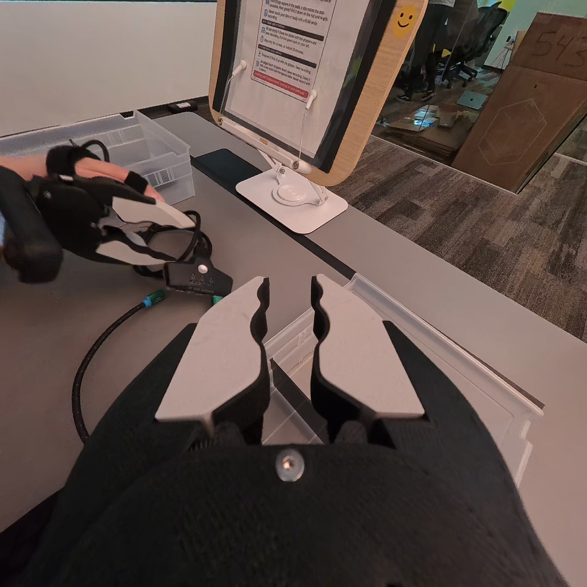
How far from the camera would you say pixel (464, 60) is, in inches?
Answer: 156.8in or so.
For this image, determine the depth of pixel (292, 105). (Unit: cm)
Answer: The depth is 36.1cm.
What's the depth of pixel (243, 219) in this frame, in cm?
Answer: About 50.2cm from the camera.
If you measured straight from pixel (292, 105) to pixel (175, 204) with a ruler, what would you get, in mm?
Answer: 302mm
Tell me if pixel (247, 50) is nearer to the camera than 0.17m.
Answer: No
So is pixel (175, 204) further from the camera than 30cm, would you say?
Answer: Yes
